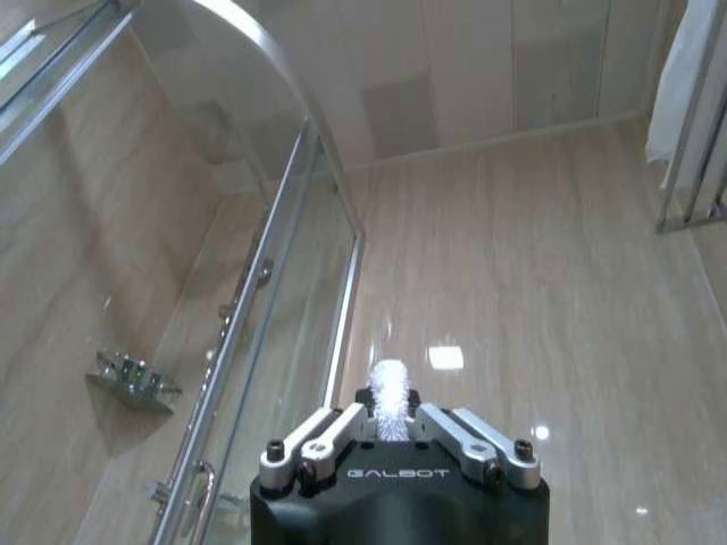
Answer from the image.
The spot at (284, 26) is more remote from the camera than the spot at (276, 64) by 0.30 m.
Along the camera's viewing axis, the spot at (700, 269) is 1.07 m out.
In this photo, of the spot at (177, 360) and the spot at (453, 321), the more distant one is the spot at (177, 360).
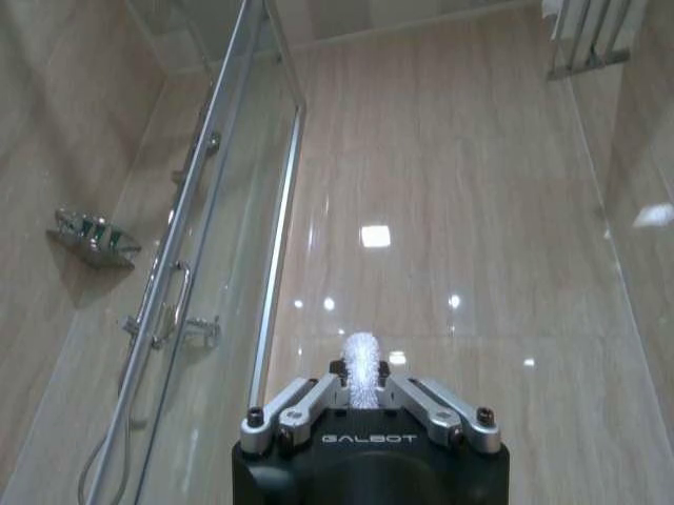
The spot at (65, 234) is more remote from the camera than the spot at (189, 413) by 0.54 m.
Along the camera's viewing axis, the spot at (177, 268) is 0.80 m out.
In this photo, of the spot at (36, 478) and the spot at (322, 110), the more distant one is the spot at (322, 110).
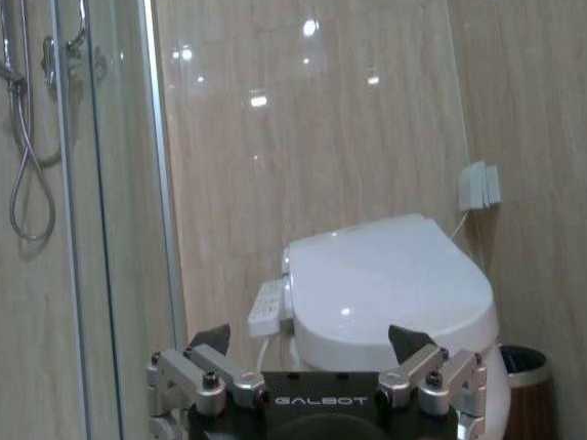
The spot at (285, 101) is more remote from the camera than the spot at (548, 163) by 0.38 m.
Along the camera's viewing axis, the spot at (470, 302) is 0.50 m out.
In this photo, of the spot at (473, 333) and the spot at (485, 15), the more distant one is the spot at (485, 15).
